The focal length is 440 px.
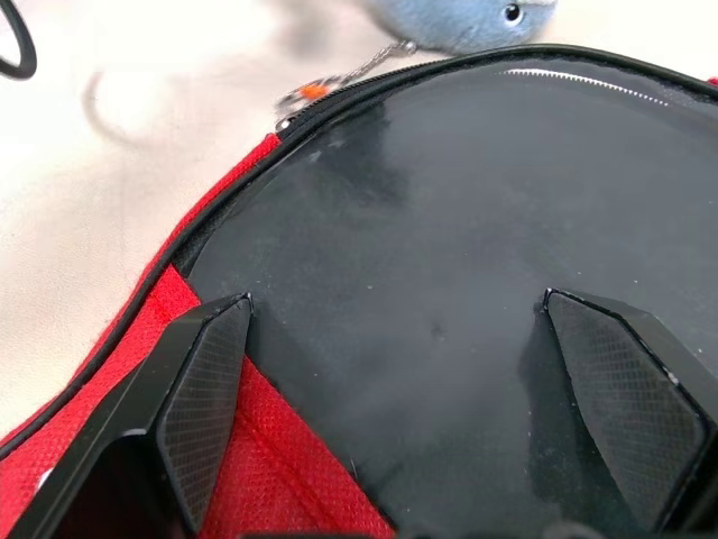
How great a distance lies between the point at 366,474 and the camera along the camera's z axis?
0.086 meters

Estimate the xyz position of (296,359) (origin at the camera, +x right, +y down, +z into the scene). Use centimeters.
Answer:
(-1.2, 2.0, 9.9)

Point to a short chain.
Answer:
(360, 72)

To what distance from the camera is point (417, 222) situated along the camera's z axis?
0.383ft

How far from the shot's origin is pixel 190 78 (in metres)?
0.166

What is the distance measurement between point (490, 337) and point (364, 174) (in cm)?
5.5

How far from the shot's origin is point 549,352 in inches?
3.93

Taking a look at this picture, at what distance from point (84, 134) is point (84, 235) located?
45mm

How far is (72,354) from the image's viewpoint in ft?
0.368

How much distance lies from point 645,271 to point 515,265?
0.033m

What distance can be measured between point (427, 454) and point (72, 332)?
95mm

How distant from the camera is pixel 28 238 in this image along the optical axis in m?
0.130

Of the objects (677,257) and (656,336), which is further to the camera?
(677,257)

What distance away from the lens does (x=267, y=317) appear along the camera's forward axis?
0.343ft

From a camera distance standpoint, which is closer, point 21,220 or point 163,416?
point 163,416

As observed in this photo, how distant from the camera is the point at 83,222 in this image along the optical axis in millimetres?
133

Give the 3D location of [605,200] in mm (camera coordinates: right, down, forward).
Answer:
(69, -19, 120)

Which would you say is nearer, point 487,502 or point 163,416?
point 163,416
